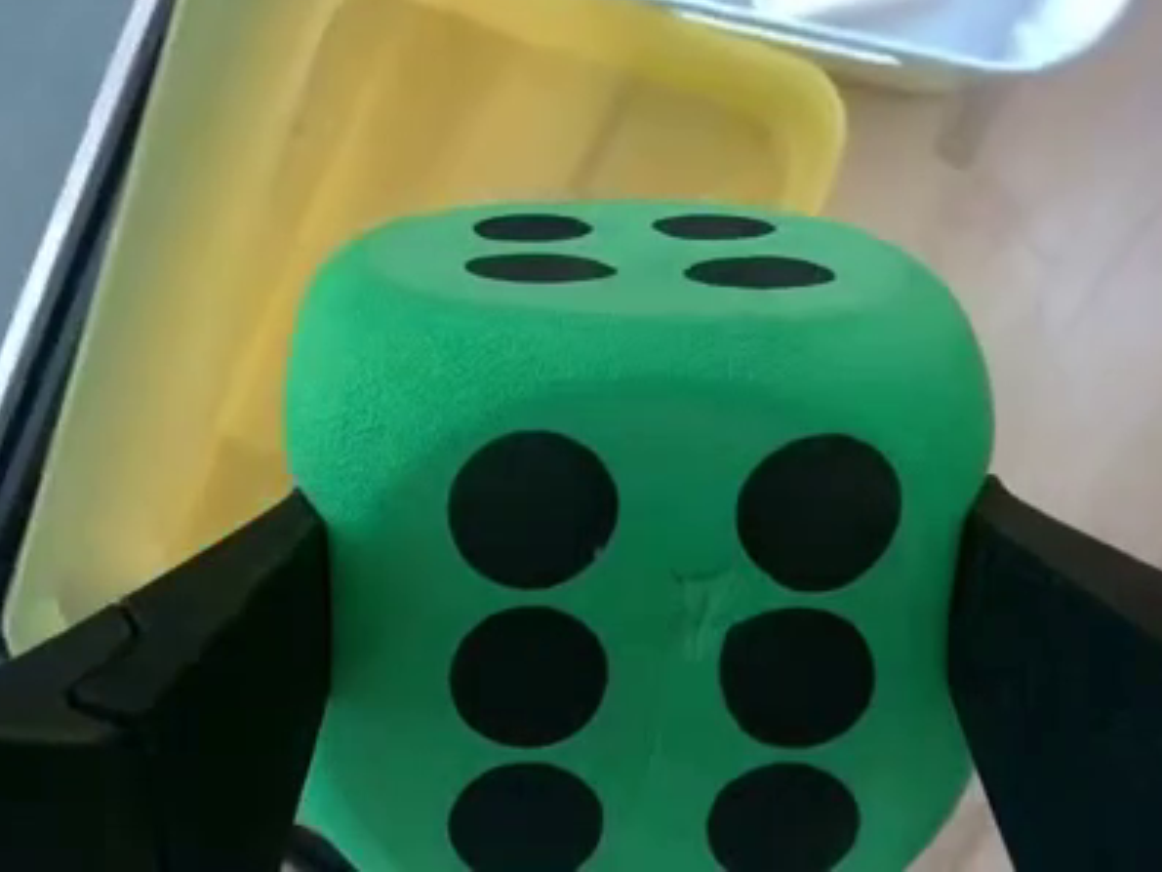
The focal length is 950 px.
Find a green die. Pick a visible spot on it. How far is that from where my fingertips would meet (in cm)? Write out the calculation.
Where the fingertips would meet: at (622, 520), depth ≈ 11.0 cm
Green die: at (639, 399), depth ≈ 8.7 cm
Forward = object depth − fingertip depth = 8.7 − 11.0 = -2.3 cm
Right of the fingertips ≈ -0.1 cm
Down from the fingertips ≈ -1.5 cm
Straight-line distance = √(forward² + right² + down²) = √((-2.3)² + (-0.1)² + (-1.5)²) = 2.7 cm
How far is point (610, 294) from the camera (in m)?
0.094
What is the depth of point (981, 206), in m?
0.284
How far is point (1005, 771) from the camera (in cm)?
8.5
